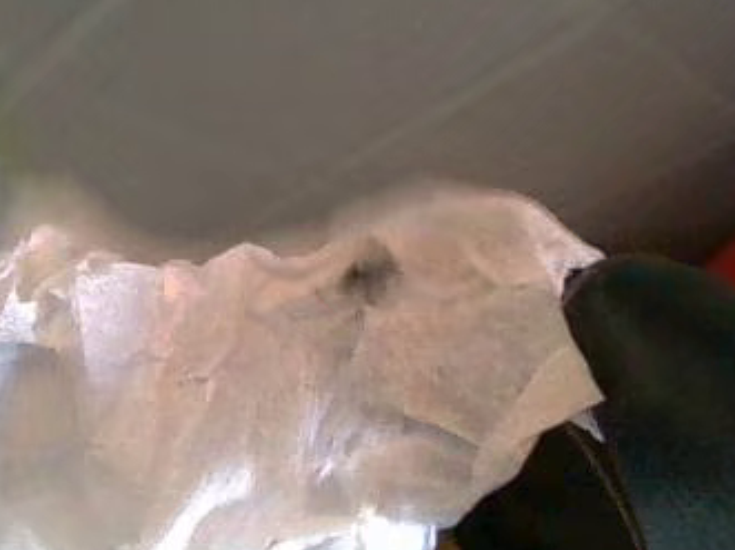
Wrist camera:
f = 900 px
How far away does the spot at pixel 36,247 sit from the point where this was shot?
10.9 centimeters
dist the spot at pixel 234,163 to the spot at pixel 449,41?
7.5 centimeters
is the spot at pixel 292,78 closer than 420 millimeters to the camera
yes
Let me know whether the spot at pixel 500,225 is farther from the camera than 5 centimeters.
yes
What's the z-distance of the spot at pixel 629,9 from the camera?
22.5 centimeters
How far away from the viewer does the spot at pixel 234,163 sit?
26.1 centimeters
